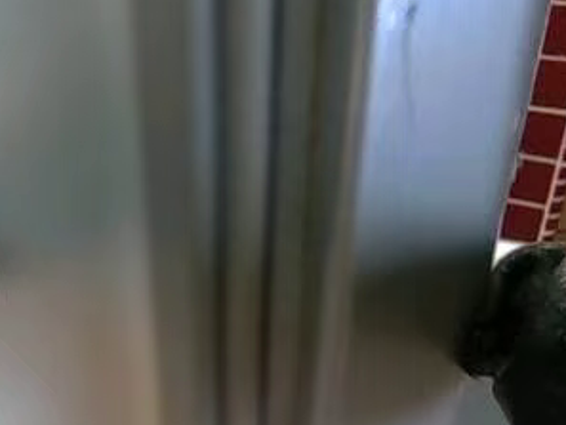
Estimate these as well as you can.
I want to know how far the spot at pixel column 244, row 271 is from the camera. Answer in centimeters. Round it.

Depth: 9 centimeters.

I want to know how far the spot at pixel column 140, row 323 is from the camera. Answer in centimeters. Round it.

Depth: 10 centimeters.

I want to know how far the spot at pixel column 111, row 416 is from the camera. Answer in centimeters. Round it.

Depth: 11 centimeters.

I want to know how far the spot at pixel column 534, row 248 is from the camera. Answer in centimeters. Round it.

Depth: 10 centimeters.

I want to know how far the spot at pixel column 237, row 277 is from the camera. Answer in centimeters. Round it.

Depth: 9 centimeters.

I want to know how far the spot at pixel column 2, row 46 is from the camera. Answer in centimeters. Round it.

Depth: 9 centimeters.

